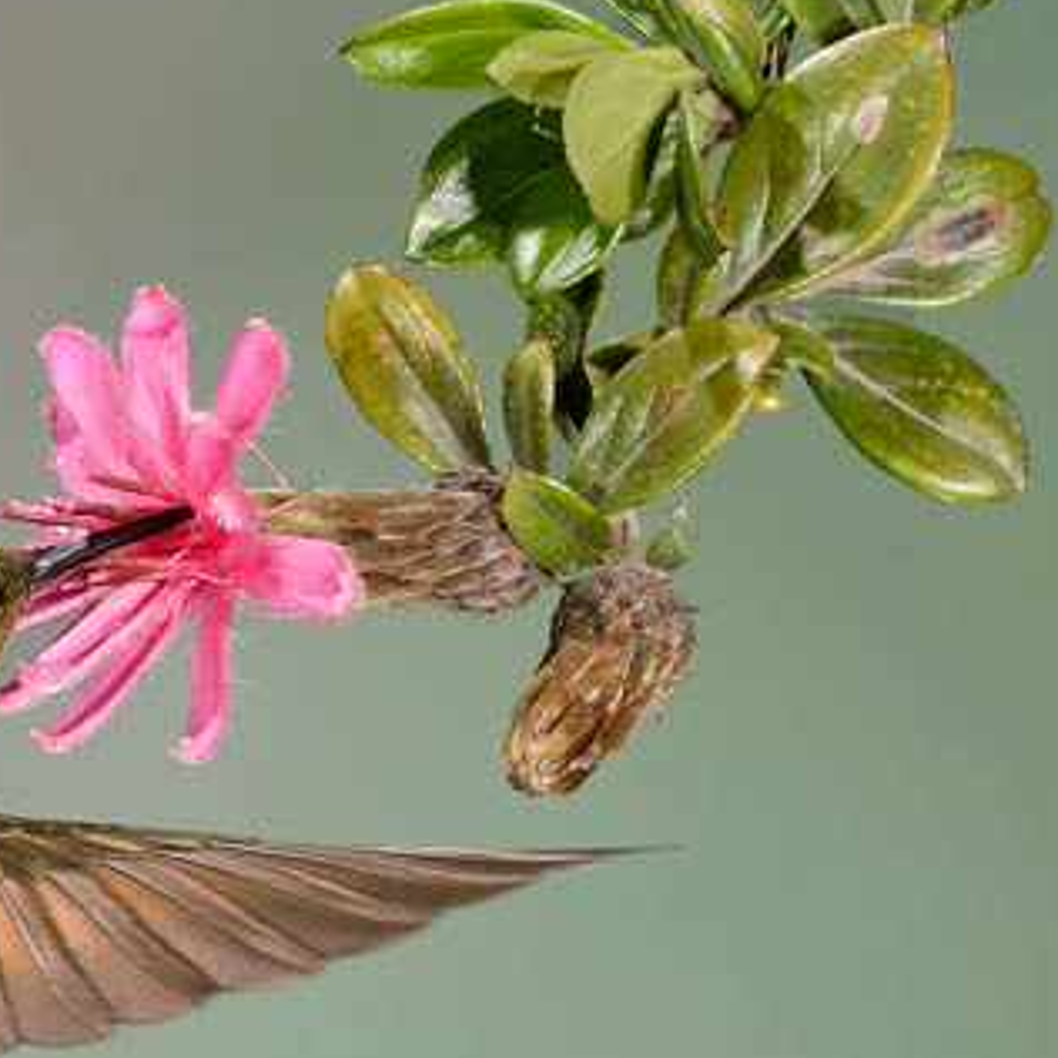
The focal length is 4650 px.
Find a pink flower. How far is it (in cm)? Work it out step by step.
Pixel: (182, 564)
Edge pixels: (172, 299), (175, 751)
Apparent span = √((175 - 172)² + (751 - 299)²) = 452 px
Actual span ≈ 3.1 cm
Depth = focal length × actual span / apparent span = 4650 × 3.1 / 452 = 31.9 cm
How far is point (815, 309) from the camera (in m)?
0.324
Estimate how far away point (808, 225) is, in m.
0.310
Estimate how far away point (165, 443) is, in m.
0.320
